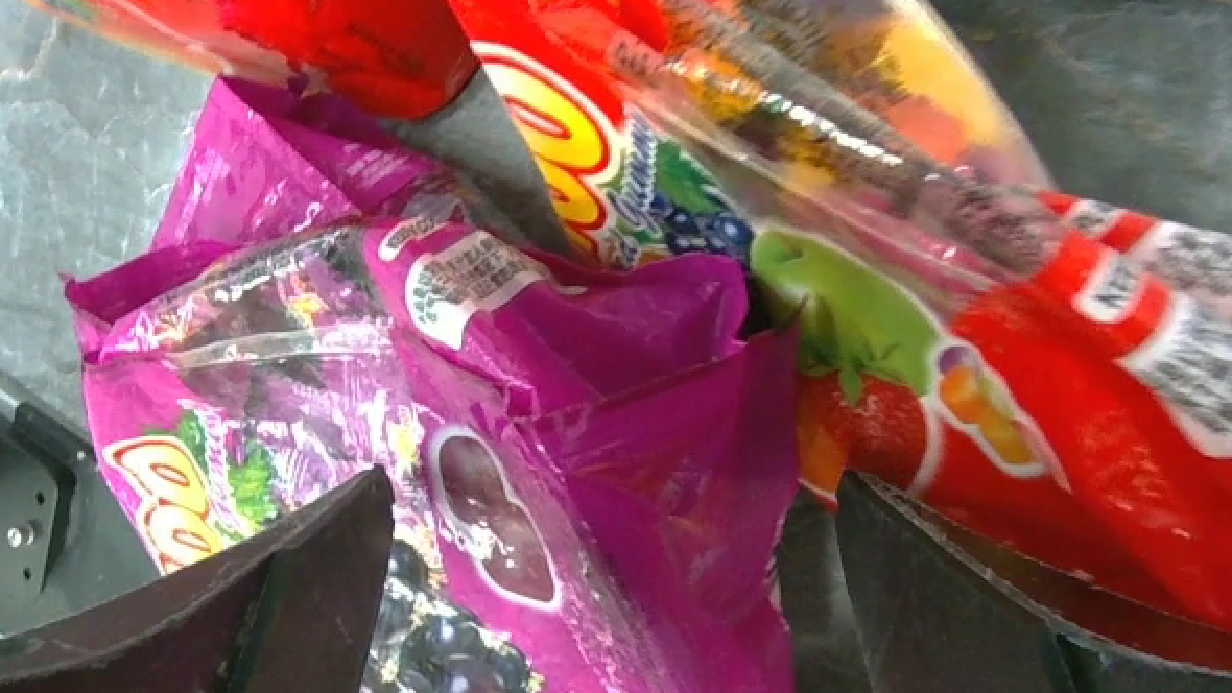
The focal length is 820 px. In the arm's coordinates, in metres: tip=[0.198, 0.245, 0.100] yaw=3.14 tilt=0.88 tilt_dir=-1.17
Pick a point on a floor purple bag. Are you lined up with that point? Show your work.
Floor purple bag: at (579, 689)
Going straight down, the gripper lands at: (614, 493)
Gap right in the picture: about -0.006 m
Gap up in the picture: about -0.037 m
Picture right, in the arm's axes = (cos(yaw), sin(yaw)) = (cos(3.14), sin(3.14)) = (-1.000, 0.002)
Picture up, in the arm's axes = (-sin(yaw), cos(yaw)) = (-0.002, -1.000)
Move = gap right * picture right + gap up * picture up = -0.006 * (-1.000, 0.002) + (-0.037) * (-0.002, -1.000) = (0.006, 0.037) m
Target = tip + move = (0.198, 0.245) + (0.006, 0.037) = (0.204, 0.282) m
Length of the move = sqrt(0.006^2 + 0.037^2) = 0.037 m
Lined up (within 0.02 m)? 0.037 >= 0.02, so no
